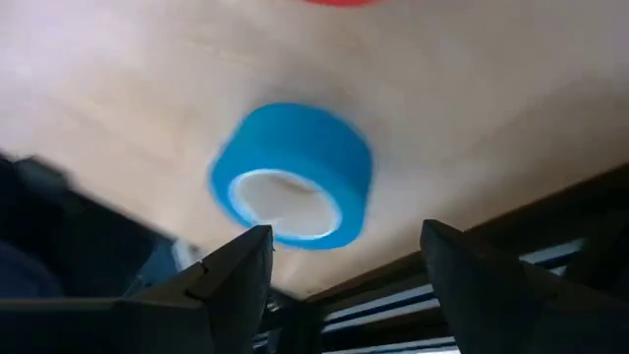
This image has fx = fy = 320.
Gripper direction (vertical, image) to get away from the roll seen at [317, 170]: down.
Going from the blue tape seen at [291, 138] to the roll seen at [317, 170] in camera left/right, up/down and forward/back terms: 0.9 centimeters to the right, 1.1 centimeters down and 0.3 centimeters back.
